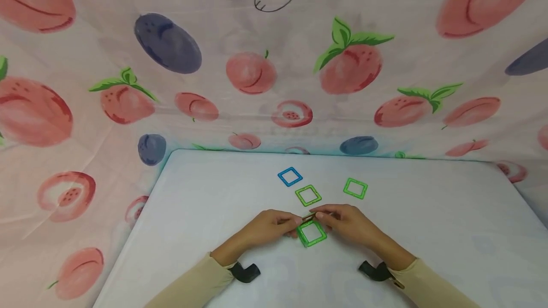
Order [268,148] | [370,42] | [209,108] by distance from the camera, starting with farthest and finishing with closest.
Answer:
[268,148], [209,108], [370,42]

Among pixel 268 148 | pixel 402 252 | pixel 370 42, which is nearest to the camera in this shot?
pixel 370 42

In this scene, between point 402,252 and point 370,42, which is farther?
point 402,252

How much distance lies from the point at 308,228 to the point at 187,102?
0.437 m

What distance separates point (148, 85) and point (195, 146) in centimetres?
25.4

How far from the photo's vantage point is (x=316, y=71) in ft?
1.226

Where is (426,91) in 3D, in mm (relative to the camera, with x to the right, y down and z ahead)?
(296, -135, 395)

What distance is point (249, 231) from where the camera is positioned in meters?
0.416

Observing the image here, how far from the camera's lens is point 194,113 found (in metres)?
0.496

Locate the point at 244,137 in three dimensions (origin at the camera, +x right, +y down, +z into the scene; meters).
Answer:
(-0.081, -0.054, 0.577)

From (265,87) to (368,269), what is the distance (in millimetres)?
459

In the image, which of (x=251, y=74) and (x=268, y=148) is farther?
(x=268, y=148)

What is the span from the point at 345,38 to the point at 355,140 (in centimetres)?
31.9

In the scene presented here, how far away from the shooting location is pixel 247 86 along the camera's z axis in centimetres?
41.0

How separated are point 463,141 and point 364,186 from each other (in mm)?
285

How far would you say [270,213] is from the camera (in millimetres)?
455

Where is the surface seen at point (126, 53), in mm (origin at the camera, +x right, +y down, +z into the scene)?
(-264, -204, 371)

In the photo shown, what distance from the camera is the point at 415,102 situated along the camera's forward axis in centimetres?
41.9

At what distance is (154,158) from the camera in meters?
0.590

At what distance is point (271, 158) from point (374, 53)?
1.398 feet

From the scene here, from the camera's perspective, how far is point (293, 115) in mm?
482

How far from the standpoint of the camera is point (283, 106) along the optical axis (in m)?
0.460
